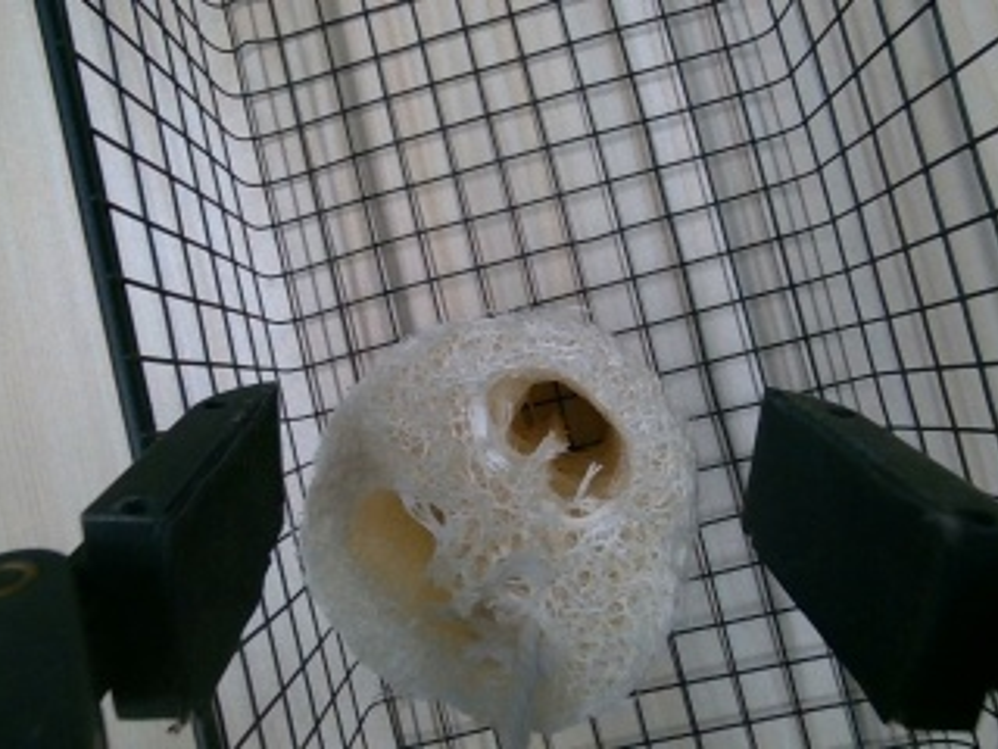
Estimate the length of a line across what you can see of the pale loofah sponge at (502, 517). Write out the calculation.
True size ≈ 5.9 cm
Edge pixels: (417, 694), (594, 329)
Size in the image = √((594 − 417)² + (694 − 329)²) = 406 px
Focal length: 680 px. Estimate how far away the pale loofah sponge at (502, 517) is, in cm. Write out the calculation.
Distance = focal length × true size ÷ size in the image = 680 × 5.9 ÷ 406 = 9.9 cm
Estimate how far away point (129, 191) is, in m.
0.19
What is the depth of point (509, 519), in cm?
9.8
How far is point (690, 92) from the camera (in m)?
0.18
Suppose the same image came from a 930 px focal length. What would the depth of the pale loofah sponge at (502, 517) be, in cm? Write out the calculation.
Distance = focal length × true size ÷ size in the image = 930 × 5.9 ÷ 406 = 13.5 cm
